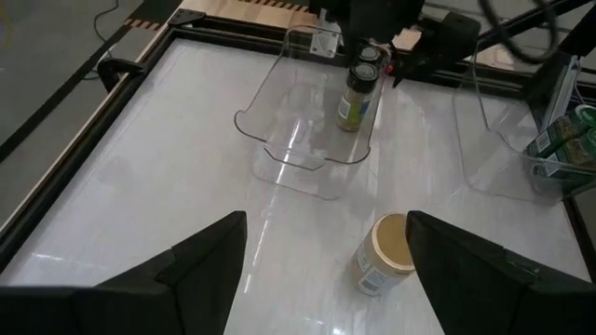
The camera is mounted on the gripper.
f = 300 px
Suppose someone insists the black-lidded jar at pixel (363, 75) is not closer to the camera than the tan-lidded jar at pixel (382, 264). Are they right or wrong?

right

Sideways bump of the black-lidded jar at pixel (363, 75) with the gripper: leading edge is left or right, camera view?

right

